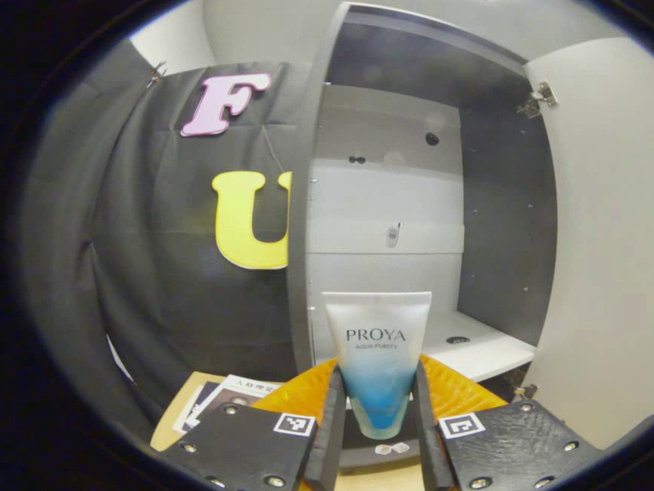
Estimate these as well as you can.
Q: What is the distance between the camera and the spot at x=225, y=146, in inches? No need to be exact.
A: about 11 inches
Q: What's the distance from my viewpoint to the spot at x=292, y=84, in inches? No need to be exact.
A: about 11 inches
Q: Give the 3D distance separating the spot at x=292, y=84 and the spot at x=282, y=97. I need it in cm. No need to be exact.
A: about 3 centimetres
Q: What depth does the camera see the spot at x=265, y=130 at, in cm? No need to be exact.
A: about 28 centimetres
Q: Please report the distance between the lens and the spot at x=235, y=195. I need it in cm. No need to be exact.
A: about 28 centimetres
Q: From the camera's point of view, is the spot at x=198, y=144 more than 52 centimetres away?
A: no
